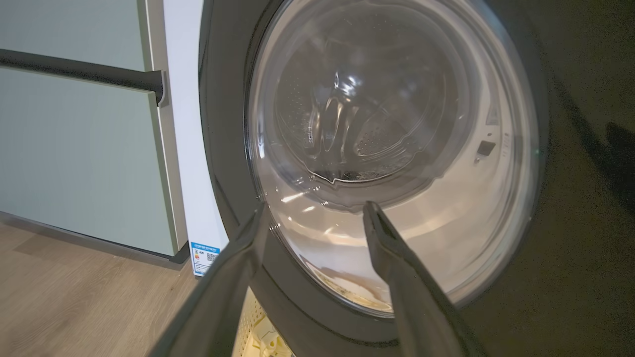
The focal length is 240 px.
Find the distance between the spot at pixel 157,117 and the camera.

38.2 centimetres.

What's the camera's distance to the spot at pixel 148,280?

58.9 centimetres.

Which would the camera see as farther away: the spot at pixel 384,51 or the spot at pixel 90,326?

The spot at pixel 90,326.

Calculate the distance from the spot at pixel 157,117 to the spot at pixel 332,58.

28.9 centimetres.

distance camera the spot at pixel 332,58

32.4 centimetres.

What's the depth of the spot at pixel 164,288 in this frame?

57.7 centimetres.

